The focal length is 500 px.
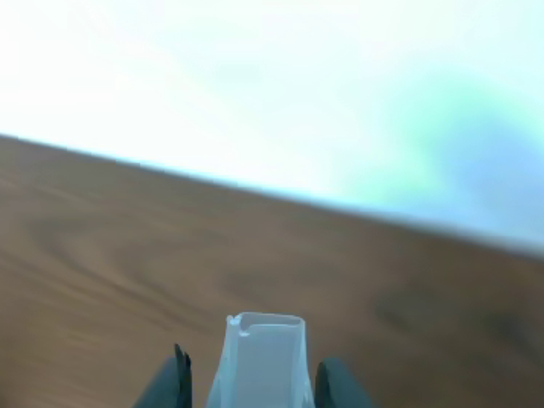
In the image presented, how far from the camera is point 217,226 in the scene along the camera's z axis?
1.551ft

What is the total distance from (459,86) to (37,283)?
387mm

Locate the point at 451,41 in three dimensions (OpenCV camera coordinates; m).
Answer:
(0.113, -0.102, 0.316)

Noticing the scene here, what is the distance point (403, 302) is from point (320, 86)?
0.629 feet

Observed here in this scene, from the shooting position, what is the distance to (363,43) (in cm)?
33.4

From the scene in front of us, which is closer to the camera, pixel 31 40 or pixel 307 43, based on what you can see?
pixel 307 43

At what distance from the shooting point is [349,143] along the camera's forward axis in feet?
1.347

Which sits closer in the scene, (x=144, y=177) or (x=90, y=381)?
(x=90, y=381)

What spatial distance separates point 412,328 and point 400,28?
0.763ft

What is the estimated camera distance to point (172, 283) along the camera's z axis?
0.437 m

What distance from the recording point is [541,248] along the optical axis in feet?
1.454

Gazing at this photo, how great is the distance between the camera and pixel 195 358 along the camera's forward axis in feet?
1.297

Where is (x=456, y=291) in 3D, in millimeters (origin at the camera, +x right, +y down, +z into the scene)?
(157, 75, 422)

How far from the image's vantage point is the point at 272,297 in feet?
1.396

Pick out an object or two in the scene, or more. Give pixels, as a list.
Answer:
- bottle (265, 393)

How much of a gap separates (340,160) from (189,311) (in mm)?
183

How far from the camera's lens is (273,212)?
47.9 centimetres

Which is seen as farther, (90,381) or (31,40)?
(31,40)
